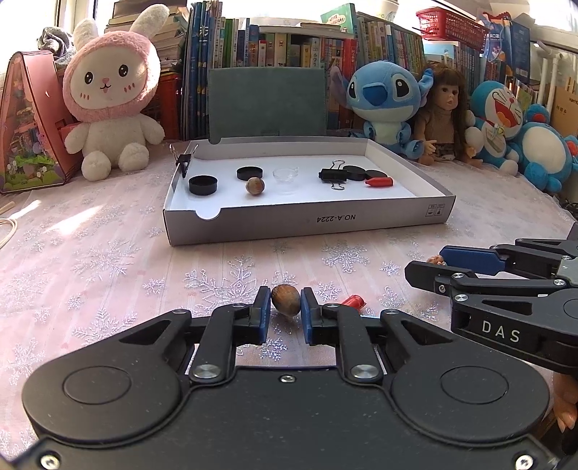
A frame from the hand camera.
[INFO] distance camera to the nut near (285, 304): 14.9 centimetres
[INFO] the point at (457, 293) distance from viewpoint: 11.9 centimetres
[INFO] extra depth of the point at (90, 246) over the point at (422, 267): 4.5 centimetres
